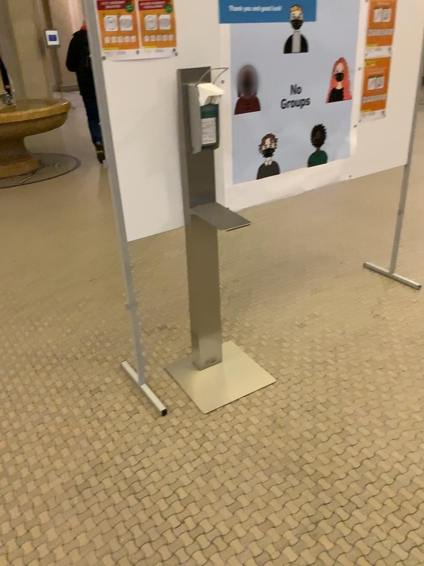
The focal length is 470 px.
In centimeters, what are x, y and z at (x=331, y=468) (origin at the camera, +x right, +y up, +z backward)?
(45, -71, -174)

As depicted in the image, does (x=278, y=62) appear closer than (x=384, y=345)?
Yes

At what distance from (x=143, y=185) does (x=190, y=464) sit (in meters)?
1.09

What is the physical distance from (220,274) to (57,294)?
110cm

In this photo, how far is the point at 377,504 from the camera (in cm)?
160

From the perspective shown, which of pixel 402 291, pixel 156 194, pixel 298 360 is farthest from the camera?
pixel 402 291

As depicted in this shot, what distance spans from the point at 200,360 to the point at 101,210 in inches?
109

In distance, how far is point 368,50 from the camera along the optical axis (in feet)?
7.55

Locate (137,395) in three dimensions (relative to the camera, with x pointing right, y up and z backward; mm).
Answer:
(-341, -546, -2154)

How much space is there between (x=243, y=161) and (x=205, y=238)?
0.38 meters

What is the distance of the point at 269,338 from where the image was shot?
2521mm

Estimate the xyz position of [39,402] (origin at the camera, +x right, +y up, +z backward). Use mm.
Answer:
(-779, -571, -2131)

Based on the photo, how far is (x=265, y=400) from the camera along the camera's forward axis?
209cm

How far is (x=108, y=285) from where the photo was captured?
316 cm

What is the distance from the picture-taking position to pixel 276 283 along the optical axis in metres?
3.08

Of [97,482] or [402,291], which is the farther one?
[402,291]

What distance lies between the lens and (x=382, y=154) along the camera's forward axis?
103 inches

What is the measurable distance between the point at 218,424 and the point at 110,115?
129cm

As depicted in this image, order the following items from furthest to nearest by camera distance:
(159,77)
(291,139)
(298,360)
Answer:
(298,360)
(291,139)
(159,77)

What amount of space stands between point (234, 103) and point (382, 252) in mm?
1991

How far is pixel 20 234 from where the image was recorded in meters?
4.11

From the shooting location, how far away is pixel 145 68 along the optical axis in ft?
5.47

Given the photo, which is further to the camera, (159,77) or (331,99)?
(331,99)
